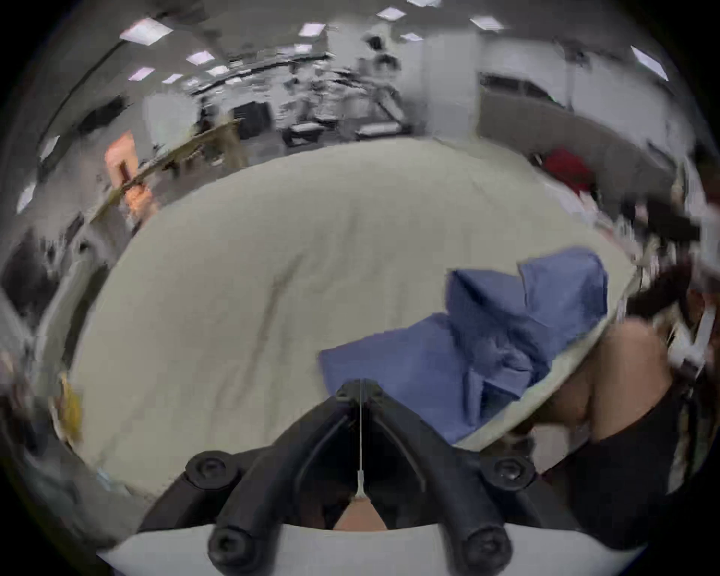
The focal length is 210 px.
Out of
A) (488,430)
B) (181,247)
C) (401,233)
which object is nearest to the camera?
(488,430)

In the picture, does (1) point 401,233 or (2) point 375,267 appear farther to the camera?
(1) point 401,233

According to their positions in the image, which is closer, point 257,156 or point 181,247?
point 181,247

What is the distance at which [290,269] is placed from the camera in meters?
0.315

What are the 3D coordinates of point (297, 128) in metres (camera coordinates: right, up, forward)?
(-1.033, 2.639, 2.773)

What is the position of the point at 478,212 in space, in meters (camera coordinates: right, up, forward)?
(0.249, 0.161, 0.388)

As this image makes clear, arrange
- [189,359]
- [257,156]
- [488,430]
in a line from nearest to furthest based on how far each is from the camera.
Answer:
[488,430] < [189,359] < [257,156]

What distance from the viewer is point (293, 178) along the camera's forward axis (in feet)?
1.985

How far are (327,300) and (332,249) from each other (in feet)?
0.336

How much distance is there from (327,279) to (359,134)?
2.530m

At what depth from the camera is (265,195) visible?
537 millimetres

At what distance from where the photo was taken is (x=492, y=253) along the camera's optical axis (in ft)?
0.995

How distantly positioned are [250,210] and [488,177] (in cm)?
70.0

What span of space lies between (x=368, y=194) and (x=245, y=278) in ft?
1.053

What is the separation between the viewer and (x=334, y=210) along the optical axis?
42.3 centimetres

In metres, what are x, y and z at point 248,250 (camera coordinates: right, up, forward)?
(-0.213, 0.072, 0.365)

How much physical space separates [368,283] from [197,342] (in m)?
0.262

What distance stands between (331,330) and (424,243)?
0.202 meters

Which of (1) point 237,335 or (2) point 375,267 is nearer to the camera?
(1) point 237,335

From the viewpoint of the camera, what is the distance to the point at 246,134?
16.574ft

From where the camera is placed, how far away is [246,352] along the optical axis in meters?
0.229

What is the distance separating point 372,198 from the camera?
446 mm

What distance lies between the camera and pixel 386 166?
0.593 meters
